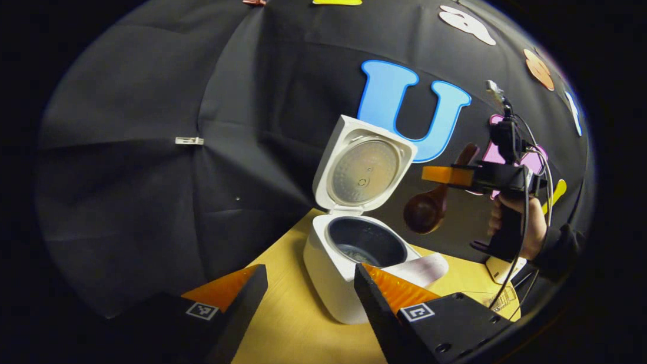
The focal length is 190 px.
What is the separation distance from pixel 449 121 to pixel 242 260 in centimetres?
99.0

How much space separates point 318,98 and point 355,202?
36.8 centimetres

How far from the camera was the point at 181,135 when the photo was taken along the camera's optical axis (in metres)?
0.42

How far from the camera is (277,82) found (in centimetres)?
53.5

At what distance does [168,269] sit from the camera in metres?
0.43

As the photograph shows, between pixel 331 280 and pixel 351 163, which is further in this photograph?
pixel 351 163

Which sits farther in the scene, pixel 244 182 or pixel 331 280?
pixel 244 182

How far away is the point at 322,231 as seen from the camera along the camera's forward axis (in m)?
0.39

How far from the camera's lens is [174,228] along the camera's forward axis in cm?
46.5

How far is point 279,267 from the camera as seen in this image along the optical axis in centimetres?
41.4

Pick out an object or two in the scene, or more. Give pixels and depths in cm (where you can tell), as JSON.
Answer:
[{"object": "open rice cooker", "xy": [342, 261], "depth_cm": 30.9}, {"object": "wooden spoon", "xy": [431, 205]}]

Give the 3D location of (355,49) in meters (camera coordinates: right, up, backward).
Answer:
(0.102, 0.450, -0.426)

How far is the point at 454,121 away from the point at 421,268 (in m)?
0.46

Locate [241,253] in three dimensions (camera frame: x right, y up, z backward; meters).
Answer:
(-0.357, -0.359, -0.720)

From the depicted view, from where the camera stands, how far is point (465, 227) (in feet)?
1.83

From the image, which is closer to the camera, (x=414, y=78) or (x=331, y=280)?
(x=331, y=280)

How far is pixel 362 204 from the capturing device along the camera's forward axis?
508 millimetres

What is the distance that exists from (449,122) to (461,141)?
76 millimetres
